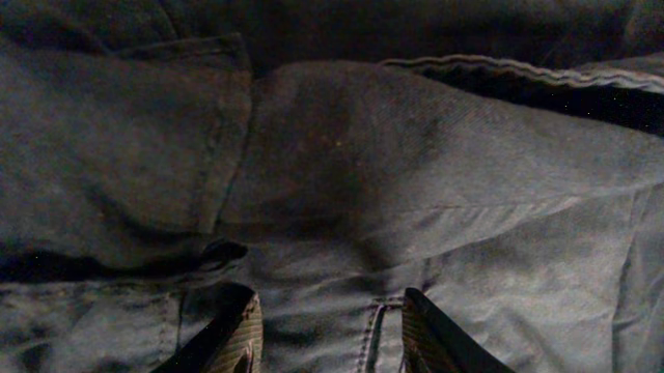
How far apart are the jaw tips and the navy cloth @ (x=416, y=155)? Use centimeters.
4.8 centimetres
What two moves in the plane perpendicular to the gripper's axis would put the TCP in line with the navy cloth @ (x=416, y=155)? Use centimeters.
right by 2.2 centimetres, up by 4.1 centimetres
